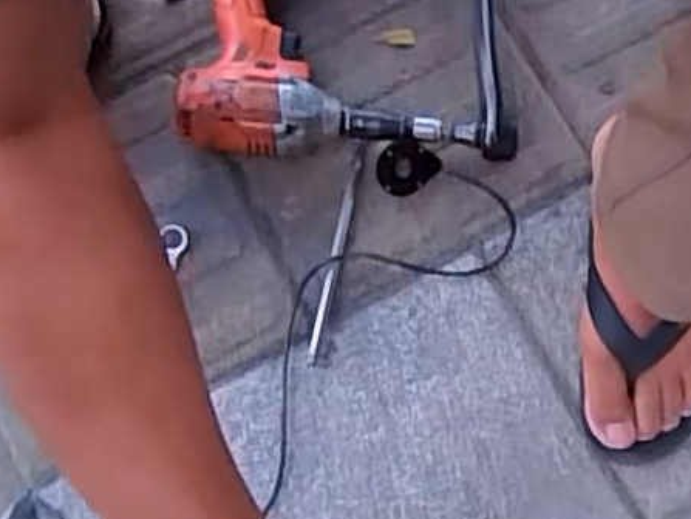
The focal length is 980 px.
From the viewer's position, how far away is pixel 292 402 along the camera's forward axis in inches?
28.48

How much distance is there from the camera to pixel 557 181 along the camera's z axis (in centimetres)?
75.1

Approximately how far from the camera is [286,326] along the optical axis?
29.28 inches

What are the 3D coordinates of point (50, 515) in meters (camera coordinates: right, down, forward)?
(-0.215, 0.187, 0.721)

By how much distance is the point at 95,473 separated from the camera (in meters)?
0.400

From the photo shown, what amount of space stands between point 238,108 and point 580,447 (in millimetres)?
354

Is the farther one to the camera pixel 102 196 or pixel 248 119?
pixel 248 119

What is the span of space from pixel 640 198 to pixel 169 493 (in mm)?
363

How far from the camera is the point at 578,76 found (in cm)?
77.4

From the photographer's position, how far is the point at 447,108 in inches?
30.49

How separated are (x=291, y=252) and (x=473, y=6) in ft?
0.815

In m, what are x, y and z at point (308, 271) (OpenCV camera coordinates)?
(-0.028, 0.009, 0.759)

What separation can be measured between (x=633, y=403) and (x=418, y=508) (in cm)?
17.2

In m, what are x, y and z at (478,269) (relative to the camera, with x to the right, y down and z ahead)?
(0.104, 0.008, 0.751)

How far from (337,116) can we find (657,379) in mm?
305

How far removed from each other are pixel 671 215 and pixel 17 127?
40.8cm

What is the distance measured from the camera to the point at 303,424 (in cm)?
72.0

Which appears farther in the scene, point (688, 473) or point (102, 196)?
point (688, 473)

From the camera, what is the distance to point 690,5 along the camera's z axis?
789mm

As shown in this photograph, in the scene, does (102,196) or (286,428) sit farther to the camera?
(286,428)

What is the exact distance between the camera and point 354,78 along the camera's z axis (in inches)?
31.05
